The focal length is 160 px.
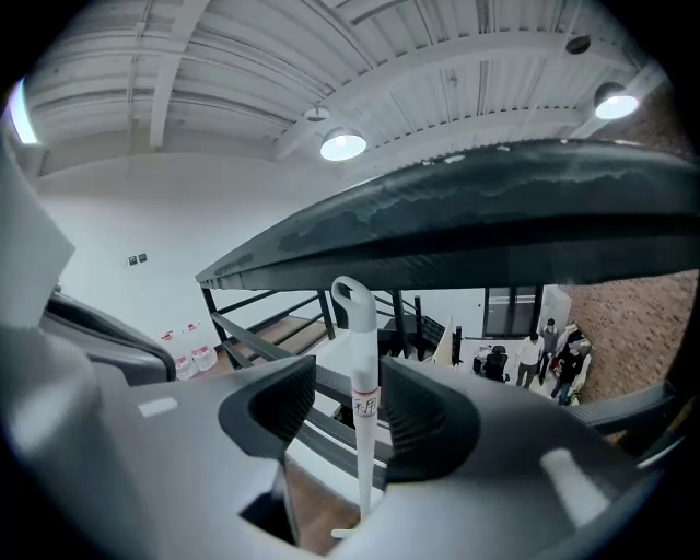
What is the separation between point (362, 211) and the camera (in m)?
0.095

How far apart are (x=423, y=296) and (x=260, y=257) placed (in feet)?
17.877

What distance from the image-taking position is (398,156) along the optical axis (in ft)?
12.494

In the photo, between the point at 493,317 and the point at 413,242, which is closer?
the point at 413,242

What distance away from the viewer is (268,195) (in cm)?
232.2

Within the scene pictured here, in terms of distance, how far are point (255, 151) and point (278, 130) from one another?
501 mm

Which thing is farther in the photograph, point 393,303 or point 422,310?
point 422,310

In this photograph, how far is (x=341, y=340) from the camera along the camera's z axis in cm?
149.4

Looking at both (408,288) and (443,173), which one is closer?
(443,173)

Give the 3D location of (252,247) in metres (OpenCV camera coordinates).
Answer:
(-0.121, -0.036, 0.189)

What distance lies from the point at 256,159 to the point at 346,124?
1605 millimetres

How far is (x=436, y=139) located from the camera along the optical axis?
2493 mm

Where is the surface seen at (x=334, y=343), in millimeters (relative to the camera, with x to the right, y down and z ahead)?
(-132, 625, 1457)

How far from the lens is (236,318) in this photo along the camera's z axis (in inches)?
76.96

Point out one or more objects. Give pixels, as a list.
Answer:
- thin white handle [360,405]

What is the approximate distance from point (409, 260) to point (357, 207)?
0.150 feet

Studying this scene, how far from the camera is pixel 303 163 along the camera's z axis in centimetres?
286.7

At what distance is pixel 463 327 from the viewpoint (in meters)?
4.489
